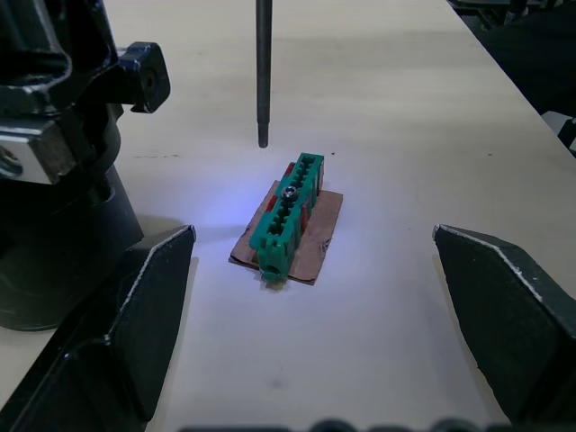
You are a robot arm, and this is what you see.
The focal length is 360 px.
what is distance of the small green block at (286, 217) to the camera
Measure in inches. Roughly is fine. Looks like 4 inches.
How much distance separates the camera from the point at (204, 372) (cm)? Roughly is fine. The depth is 9 centimetres.
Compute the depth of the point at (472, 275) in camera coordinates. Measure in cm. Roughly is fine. I'd say 8 centimetres.
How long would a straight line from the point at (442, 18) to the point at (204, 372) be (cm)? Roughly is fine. The distance is about 34 centimetres.
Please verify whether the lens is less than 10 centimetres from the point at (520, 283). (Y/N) Y
